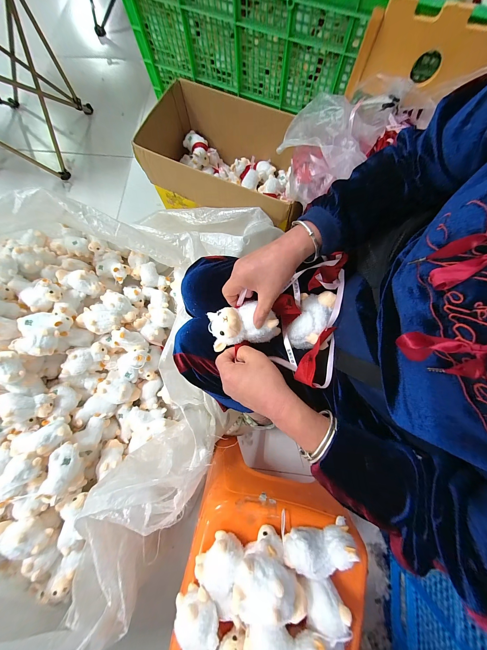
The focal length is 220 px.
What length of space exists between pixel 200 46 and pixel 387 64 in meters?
0.504

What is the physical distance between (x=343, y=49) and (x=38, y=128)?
4.670 feet

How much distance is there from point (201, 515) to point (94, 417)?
440 millimetres

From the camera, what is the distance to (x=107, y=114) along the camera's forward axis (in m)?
1.041

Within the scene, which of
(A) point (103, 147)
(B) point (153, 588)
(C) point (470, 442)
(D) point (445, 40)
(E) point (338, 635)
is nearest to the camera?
(C) point (470, 442)

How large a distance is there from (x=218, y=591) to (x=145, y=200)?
3.849 ft

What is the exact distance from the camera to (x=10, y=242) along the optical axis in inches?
29.25

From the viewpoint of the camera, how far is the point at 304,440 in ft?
0.897

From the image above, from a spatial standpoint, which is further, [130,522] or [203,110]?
[203,110]

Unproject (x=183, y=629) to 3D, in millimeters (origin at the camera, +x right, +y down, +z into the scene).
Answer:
(-95, 481, 353)

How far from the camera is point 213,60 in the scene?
0.643 meters

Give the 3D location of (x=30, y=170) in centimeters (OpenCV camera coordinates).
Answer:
(-97.0, -70.3, 101.5)

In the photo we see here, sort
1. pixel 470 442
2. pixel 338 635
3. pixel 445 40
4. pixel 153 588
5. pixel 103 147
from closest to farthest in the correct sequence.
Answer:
pixel 470 442, pixel 338 635, pixel 445 40, pixel 153 588, pixel 103 147

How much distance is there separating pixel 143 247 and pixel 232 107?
0.526 metres

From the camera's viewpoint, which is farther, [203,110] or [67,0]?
[67,0]

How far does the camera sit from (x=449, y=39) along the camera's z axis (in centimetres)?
41.5

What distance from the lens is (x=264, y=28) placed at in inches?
21.23

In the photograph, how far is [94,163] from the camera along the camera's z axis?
99.3cm

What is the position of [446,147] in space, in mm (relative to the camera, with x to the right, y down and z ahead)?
(238, -208, 261)

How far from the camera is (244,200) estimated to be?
652 millimetres

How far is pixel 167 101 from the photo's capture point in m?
0.699

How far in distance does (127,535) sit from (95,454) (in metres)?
0.254

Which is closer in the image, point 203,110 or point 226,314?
point 226,314
